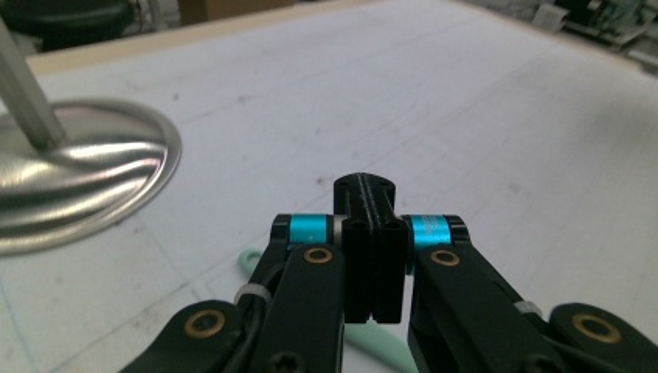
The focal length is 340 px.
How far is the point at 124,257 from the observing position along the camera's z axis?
0.178m

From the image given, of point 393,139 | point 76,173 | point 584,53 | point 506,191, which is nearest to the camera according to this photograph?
point 76,173

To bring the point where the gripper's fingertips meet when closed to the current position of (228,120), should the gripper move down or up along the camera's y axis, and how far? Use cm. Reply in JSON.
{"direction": "up", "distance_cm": 6.1}

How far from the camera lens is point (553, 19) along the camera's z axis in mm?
2534

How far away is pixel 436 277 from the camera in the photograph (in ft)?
0.203

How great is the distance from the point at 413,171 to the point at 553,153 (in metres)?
0.138

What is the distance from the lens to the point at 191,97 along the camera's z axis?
29.2 centimetres

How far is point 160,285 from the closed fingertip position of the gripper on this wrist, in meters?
0.119

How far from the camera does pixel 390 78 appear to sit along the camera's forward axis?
1.173ft

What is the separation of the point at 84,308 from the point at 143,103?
0.180 meters

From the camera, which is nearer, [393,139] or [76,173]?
[76,173]

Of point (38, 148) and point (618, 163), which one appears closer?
point (38, 148)

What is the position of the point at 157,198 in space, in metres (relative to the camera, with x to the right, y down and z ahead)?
(-0.107, 0.007, 0.210)

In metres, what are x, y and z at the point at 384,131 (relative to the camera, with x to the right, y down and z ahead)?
(0.046, -0.047, 0.287)

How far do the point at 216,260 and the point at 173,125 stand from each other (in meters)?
0.134

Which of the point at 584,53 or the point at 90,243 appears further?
the point at 584,53

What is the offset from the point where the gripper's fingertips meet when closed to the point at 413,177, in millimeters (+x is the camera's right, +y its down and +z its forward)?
(53, -14, 135)

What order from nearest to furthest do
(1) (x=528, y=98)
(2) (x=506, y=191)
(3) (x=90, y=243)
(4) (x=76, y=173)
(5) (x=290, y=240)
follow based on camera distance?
(5) (x=290, y=240), (3) (x=90, y=243), (4) (x=76, y=173), (2) (x=506, y=191), (1) (x=528, y=98)

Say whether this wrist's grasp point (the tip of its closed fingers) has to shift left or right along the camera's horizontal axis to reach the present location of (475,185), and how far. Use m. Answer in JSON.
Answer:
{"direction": "right", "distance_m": 0.099}

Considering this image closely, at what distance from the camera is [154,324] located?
0.156 meters

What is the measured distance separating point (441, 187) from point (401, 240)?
0.604 feet

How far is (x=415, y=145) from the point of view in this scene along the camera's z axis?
10.91 inches

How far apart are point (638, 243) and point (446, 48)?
306 millimetres

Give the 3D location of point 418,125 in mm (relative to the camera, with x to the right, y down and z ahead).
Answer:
(79, -55, 300)

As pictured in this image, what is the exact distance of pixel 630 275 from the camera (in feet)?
0.676

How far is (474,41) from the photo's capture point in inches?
18.44

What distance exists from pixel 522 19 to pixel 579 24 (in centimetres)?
40.5
